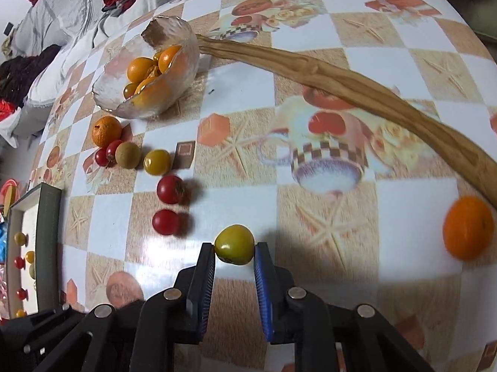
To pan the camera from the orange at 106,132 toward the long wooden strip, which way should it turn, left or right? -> right
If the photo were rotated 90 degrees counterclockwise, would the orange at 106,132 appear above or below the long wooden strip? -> below
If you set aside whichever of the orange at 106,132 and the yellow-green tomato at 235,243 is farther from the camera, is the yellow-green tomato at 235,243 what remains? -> yes
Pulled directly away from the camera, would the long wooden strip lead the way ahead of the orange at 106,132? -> no
